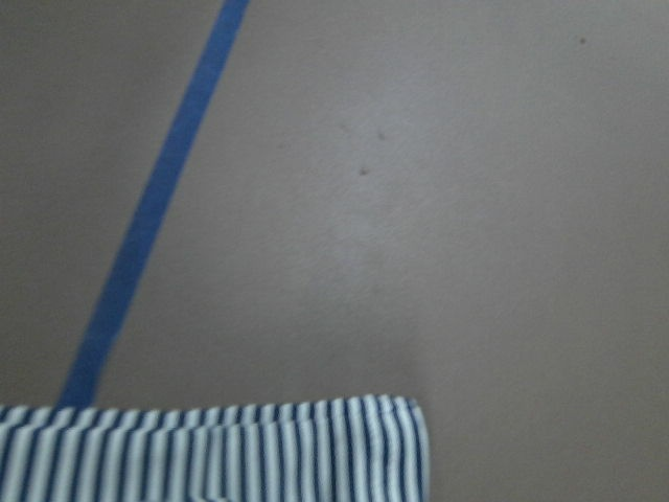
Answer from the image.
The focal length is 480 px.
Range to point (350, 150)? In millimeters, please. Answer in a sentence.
The range from the camera to point (350, 150) is 203 millimeters.
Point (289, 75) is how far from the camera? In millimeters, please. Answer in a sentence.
Measured from the camera, point (289, 75) is 204 millimeters away.
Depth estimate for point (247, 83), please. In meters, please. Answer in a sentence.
In this image, the depth of point (247, 83) is roughly 0.196 meters.
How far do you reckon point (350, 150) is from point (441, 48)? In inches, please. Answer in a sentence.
Going straight from point (350, 150) to point (441, 48) covers 3.2 inches.
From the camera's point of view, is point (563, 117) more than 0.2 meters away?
Yep
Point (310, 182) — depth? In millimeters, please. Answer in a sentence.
The z-distance from the camera to point (310, 182) is 192 millimeters.
